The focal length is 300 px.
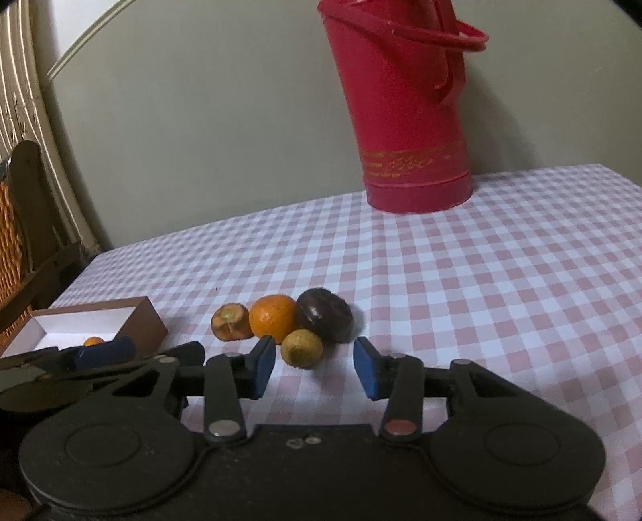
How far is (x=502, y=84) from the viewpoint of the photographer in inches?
13.11

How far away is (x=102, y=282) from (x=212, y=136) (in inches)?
13.25

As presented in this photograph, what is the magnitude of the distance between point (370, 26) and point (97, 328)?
440 mm

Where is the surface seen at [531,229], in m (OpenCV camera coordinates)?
(0.224, -0.043, 0.246)

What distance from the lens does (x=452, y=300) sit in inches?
8.09

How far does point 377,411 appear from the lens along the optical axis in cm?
14.9

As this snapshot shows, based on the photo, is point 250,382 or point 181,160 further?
point 181,160

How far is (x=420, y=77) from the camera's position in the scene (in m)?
0.25

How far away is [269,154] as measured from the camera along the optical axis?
0.48 meters

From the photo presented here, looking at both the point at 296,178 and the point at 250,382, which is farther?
the point at 296,178

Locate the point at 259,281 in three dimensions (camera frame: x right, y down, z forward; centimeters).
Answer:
(-5.5, 1.0, 30.4)

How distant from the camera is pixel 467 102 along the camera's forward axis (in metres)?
0.37

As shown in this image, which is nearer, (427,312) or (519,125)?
(427,312)

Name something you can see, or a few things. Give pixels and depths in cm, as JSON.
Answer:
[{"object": "pink-and-white checked tablecloth", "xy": [481, 280], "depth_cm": 21.2}, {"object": "round orange mandarin", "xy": [272, 320], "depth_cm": 20.3}, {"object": "small round yellow-green fruit", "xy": [302, 347], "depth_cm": 18.1}, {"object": "tall red plastic thermos", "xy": [405, 119], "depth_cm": 28.6}]

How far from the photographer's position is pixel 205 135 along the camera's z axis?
475 mm

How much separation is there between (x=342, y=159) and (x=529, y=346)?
399 mm

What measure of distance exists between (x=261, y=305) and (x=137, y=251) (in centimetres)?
45.9

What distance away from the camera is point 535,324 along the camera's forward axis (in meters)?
0.16
